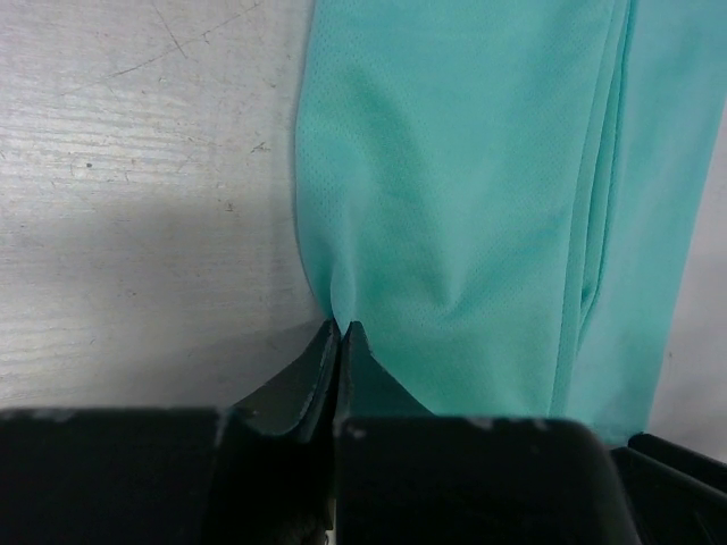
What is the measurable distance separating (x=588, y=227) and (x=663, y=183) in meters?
0.055

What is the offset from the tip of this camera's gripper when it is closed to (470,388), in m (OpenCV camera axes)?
(0.048, 0.026, 0.024)

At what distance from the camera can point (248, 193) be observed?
0.435ft

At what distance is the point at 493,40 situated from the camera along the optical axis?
156mm

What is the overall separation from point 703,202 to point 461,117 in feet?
0.581

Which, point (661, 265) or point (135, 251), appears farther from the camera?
point (661, 265)

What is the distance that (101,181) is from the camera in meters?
0.115

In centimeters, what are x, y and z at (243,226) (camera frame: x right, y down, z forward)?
(-3.5, -1.5, 13.4)

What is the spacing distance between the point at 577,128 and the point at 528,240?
4.8cm

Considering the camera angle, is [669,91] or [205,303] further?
[669,91]

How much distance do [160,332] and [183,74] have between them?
0.235 ft

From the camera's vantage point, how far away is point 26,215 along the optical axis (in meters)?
0.109

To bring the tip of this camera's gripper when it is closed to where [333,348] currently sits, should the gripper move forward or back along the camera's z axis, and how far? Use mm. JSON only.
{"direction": "back", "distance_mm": 34}

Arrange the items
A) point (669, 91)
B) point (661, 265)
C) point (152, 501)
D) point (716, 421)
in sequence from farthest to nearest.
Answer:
point (716, 421) > point (661, 265) > point (669, 91) > point (152, 501)

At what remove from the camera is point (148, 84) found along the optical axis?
0.117 meters

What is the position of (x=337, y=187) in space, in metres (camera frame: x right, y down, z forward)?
(-0.007, -0.028, 0.138)

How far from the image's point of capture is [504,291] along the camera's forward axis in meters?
0.173

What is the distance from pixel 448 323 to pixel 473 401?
0.036m

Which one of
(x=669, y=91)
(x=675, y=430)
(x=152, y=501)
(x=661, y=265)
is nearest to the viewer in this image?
(x=152, y=501)

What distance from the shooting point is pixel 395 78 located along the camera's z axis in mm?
141

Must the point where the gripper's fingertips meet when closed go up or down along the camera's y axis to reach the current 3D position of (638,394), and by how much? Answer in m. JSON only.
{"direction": "down", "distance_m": 0.044}

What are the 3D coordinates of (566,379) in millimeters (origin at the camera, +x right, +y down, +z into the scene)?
(92, 46, 199)

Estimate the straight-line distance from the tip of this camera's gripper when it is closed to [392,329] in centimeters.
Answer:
1.7

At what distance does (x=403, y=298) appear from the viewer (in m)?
0.155

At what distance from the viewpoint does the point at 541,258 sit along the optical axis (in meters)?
0.178

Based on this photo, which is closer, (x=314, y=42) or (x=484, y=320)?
(x=314, y=42)
